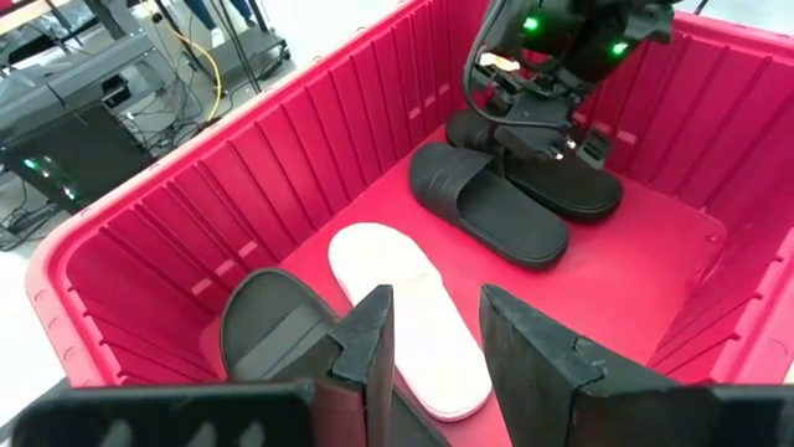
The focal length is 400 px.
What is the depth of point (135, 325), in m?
0.341
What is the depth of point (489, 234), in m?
0.470
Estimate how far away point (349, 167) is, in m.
0.514
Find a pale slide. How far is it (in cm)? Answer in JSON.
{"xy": [410, 309], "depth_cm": 41.8}
